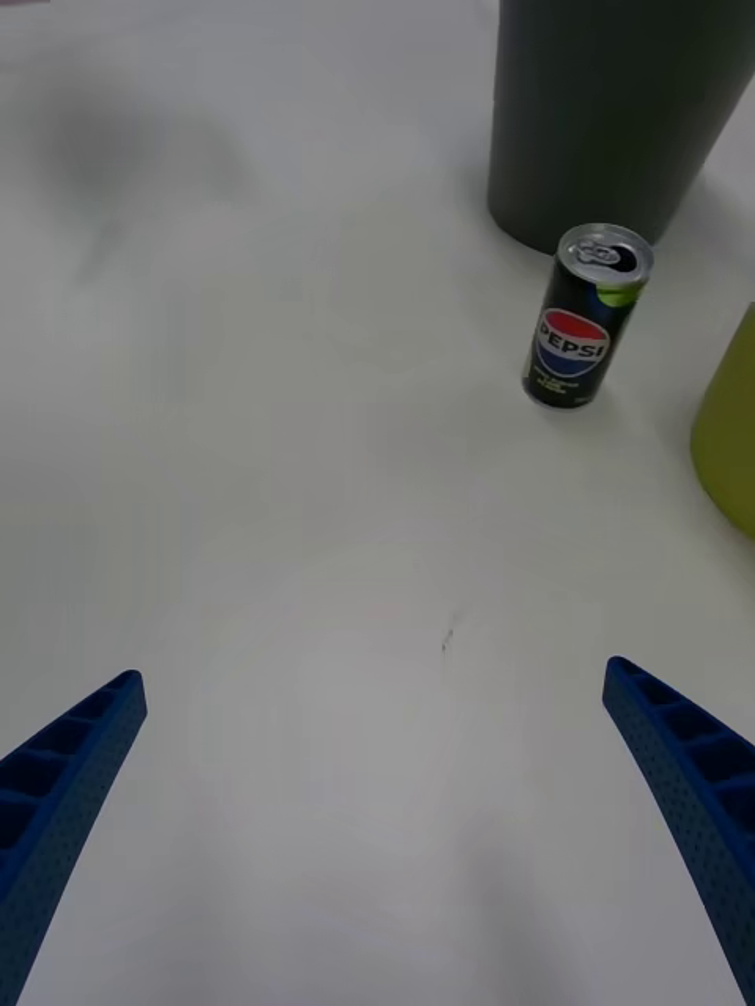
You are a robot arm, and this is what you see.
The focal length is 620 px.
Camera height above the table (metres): 0.30
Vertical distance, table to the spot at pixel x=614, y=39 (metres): 0.15
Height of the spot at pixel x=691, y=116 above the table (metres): 0.12
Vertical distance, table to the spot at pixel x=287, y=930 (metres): 0.00
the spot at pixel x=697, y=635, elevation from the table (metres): 0.00
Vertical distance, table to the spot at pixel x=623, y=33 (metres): 0.16
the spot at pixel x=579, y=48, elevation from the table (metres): 0.15
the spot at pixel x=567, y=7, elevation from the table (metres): 0.16
